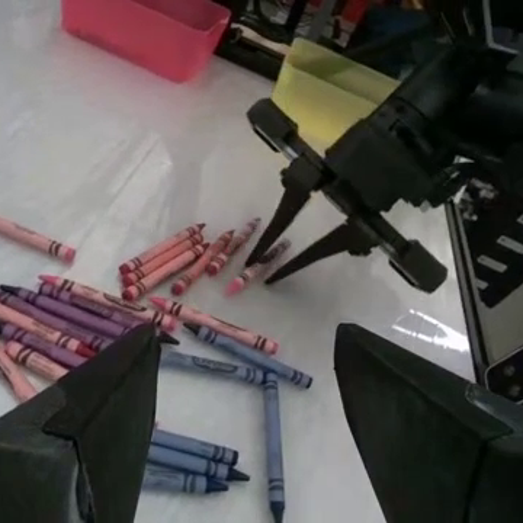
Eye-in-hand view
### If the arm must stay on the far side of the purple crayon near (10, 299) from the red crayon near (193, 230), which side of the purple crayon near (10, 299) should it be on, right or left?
Left.

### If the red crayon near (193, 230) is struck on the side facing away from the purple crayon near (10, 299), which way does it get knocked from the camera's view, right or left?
Left.

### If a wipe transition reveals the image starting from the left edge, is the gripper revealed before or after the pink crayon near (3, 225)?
After.

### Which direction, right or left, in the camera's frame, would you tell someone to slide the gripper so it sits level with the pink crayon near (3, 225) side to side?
Left.

